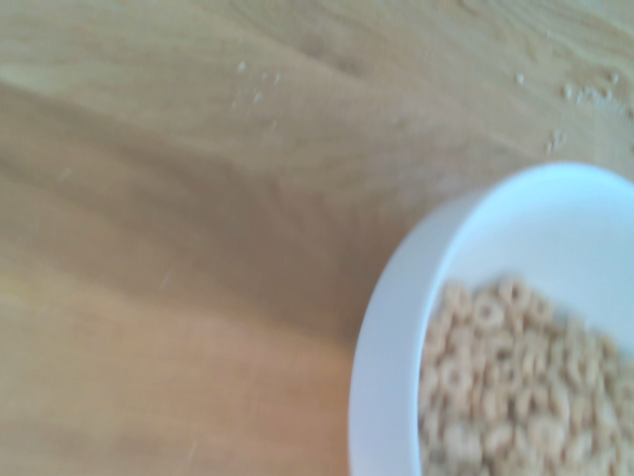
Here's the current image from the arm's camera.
Tell me the distance between pixel (x=501, y=140) and pixel (x=192, y=15). Answer in metres. Answer: around 0.14 meters
Find the distance between pixel (x=206, y=186) and pixel (x=139, y=269). Answer in metres. Answer: around 0.03 meters
Depth to pixel (x=501, y=140), please. Answer in metres. Answer: around 0.27 meters
distance from camera to pixel (x=206, y=186)? Answer in metres. Answer: around 0.19 meters
